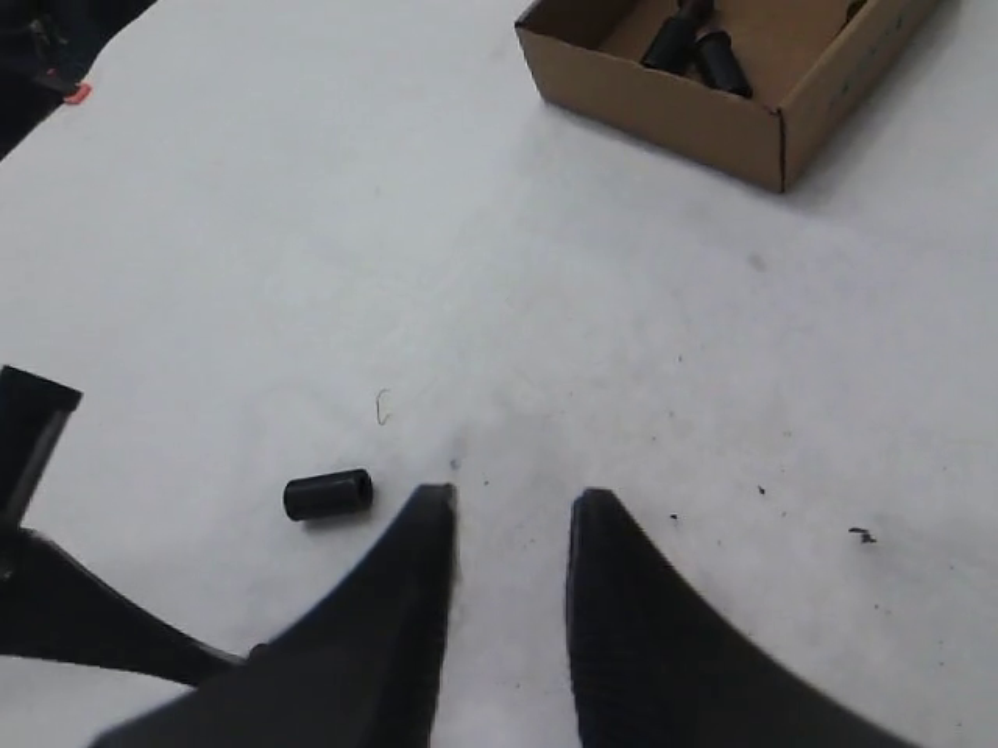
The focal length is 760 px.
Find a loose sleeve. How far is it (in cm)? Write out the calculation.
Location: (328, 494)
Edge pixels: (285, 504), (372, 488)
Span in pixels = √((372 − 285)² + (504 − 488)²) = 88 px
Actual span ≈ 3.8 cm
Distance from the camera = focal length × actual span / span in pixels = 760 × 3.8 / 88 = 32.8 cm
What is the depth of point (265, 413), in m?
0.381
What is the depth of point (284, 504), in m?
0.331
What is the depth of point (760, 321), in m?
0.317
